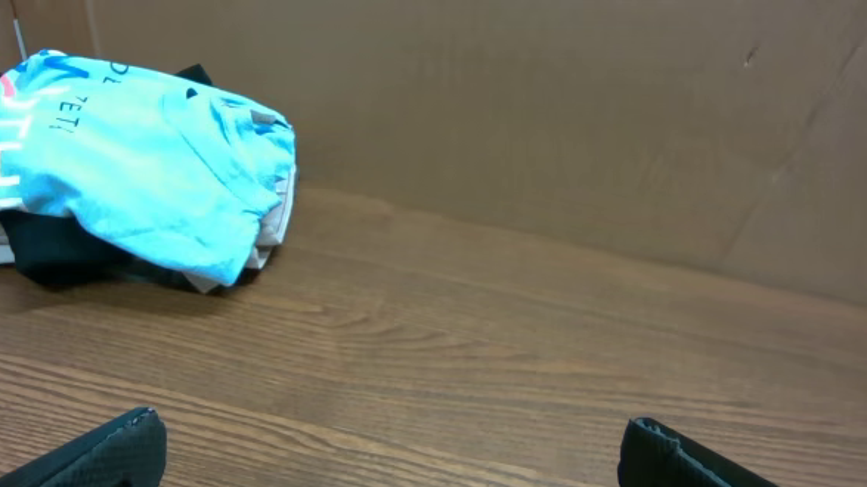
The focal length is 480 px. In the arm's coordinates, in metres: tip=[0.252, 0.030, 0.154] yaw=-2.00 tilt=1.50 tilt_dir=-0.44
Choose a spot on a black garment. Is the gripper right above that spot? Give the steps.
Black garment: pixel (64, 258)
Going straight down, the gripper lands: below the picture
Gap right in the picture ≈ -0.206 m
Gap up in the picture ≈ 0.218 m
Picture right, in the arm's axes = (cos(yaw), sin(yaw)) = (cos(-2.00), sin(-2.00)) = (-0.416, -0.909)
Picture up, in the arm's axes = (-sin(yaw), cos(yaw)) = (0.909, -0.416)
Move = gap right × picture right + gap up × picture up = -0.206 × (-0.416, -0.909) + 0.218 × (0.909, -0.416) = (0.284, 0.097) m
Target = tip + move = (0.252, 0.030) + (0.284, 0.097) = (0.536, 0.127) m
Length of the move = √(0.284² + 0.097²) = 0.300 m
Lined up (within 0.02 m)? 0.300 ≥ 0.02, so no
